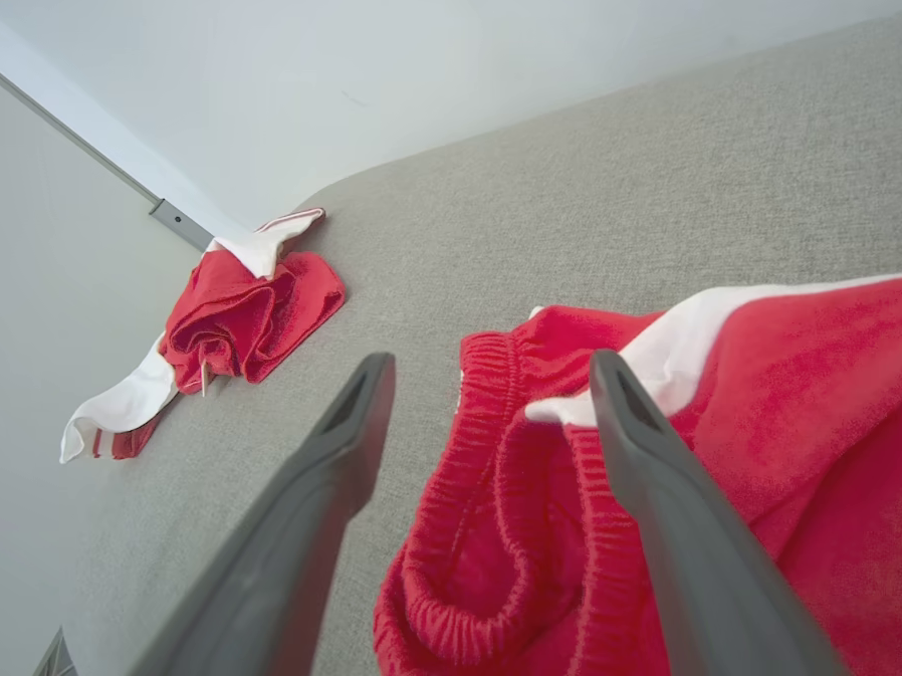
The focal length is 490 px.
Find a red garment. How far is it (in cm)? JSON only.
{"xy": [243, 317], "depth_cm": 35.1}
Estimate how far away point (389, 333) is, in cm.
28.0
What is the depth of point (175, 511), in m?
0.322
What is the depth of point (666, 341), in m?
0.145
